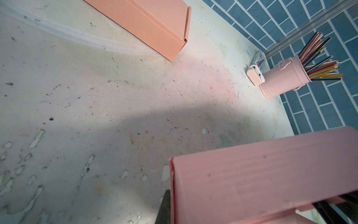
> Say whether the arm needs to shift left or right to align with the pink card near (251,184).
Right
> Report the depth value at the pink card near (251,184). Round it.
7 cm
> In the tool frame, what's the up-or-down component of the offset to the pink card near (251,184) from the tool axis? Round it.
Up by 3 cm
